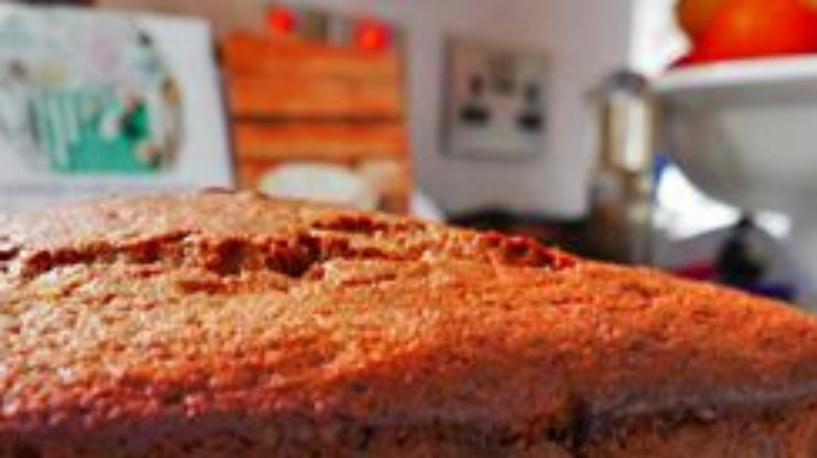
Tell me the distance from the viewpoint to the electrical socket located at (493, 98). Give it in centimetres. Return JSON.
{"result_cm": 129.7}
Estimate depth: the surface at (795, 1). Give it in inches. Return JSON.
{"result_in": 45.3}
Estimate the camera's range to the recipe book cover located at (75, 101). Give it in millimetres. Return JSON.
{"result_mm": 951}
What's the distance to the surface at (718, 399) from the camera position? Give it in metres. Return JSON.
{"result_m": 0.634}
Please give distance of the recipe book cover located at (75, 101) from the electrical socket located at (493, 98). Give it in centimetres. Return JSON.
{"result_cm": 43.6}
